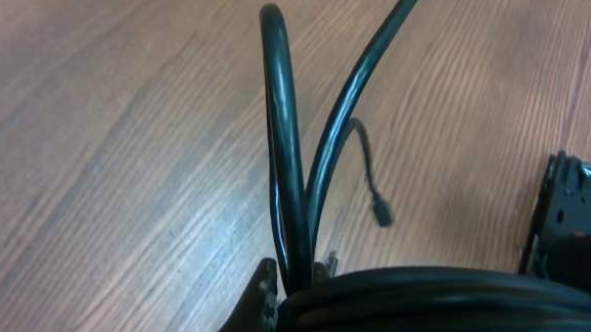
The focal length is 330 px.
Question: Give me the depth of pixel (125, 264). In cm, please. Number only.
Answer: 33.6

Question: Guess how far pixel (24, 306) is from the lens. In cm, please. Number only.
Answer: 31.4

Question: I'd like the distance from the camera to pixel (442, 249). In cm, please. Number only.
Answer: 37.2

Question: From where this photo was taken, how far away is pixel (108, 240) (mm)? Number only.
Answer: 342

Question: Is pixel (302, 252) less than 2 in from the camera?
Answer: No.

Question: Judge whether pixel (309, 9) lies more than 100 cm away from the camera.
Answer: No.

